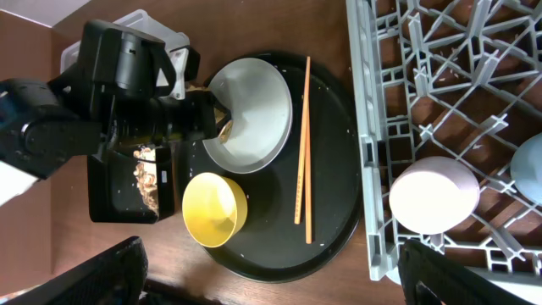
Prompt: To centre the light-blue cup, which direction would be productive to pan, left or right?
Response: Right.

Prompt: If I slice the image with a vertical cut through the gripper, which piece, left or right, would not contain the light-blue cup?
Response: Left.

